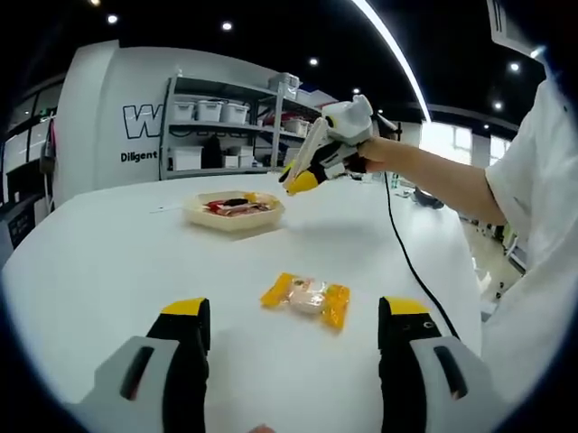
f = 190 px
How far away does the spot at pixel (241, 189) sit from the point where this was shot? Use m. 0.68 m
ok so the spot at pixel (258, 110) and the spot at pixel (206, 302), which one is further away from the camera in this shot The spot at pixel (258, 110)
whether the spot at pixel (423, 82) is farther from the viewer than the spot at pixel (159, 86) Yes
